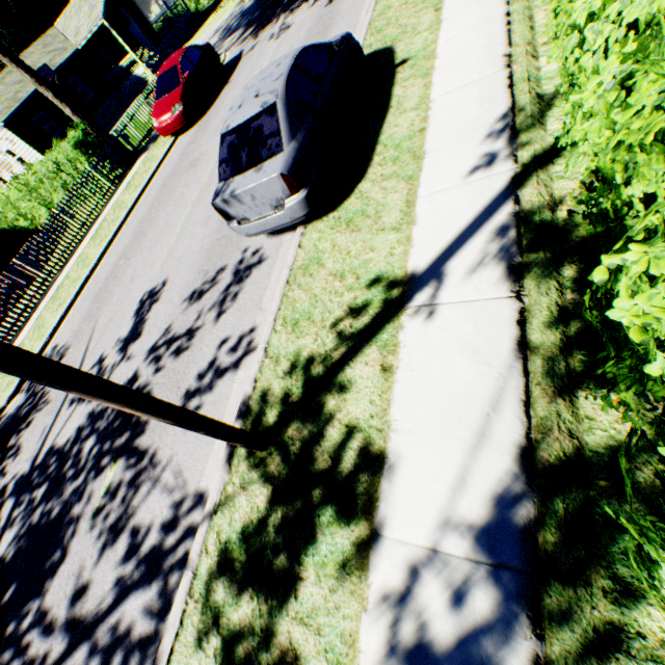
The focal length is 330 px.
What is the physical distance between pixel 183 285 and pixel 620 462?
7262mm

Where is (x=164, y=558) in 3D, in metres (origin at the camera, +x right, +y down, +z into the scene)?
(-1.98, 2.67, 3.93)

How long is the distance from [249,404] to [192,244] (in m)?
5.15

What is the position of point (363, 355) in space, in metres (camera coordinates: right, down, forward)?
(0.34, 0.26, 3.72)

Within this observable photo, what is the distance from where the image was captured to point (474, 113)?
474 centimetres

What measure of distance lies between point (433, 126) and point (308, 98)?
201 cm

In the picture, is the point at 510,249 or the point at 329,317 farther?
the point at 329,317

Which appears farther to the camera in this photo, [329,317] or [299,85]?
[299,85]

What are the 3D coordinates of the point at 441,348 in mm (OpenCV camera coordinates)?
(1076, 160, 3295)

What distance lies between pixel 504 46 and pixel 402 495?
6.58m

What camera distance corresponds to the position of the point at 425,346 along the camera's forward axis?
134 inches

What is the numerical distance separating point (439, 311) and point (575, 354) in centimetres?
123

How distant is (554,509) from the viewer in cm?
229

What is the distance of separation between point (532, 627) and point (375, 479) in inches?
53.8

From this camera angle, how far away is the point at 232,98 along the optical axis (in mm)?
12336

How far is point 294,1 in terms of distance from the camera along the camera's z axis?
14719mm

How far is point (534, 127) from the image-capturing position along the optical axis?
4.07 meters

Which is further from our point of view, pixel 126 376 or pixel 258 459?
pixel 126 376

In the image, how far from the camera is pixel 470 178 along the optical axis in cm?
419

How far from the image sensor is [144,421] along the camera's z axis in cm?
543

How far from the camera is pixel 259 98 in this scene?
5117mm

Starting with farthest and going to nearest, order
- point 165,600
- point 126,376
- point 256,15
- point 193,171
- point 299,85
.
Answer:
point 256,15 → point 193,171 → point 126,376 → point 299,85 → point 165,600

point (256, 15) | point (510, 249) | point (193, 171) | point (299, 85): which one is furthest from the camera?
point (256, 15)
